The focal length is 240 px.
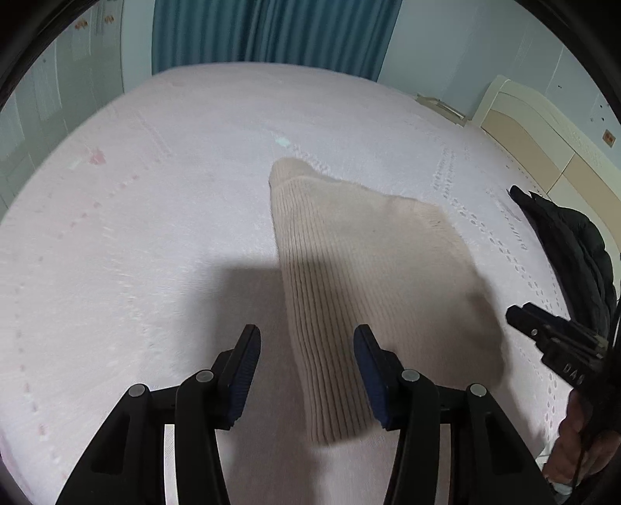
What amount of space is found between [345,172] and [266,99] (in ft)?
1.225

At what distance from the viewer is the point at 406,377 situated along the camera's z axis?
0.240 ft

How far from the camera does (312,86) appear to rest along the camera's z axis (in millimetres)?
670

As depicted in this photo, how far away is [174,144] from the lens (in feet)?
1.081

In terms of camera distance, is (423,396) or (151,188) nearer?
(423,396)

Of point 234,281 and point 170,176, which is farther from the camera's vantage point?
point 170,176

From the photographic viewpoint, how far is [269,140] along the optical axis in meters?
0.373

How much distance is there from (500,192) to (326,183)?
611 mm

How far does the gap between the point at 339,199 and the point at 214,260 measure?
5.57 inches

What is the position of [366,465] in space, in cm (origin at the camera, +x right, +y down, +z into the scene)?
(4.6, 15.2, 13.5)

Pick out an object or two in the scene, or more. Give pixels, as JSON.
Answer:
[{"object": "folded sweater", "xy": [361, 272]}]

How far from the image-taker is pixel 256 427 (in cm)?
14.6

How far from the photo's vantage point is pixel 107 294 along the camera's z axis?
0.173 metres

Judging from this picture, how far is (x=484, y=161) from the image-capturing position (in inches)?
25.15

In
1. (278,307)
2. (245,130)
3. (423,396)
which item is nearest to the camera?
(423,396)

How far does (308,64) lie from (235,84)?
122.4 cm

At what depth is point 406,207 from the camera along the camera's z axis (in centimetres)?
26.2

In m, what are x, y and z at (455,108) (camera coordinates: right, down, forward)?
(1.276, -1.374, 1.407)
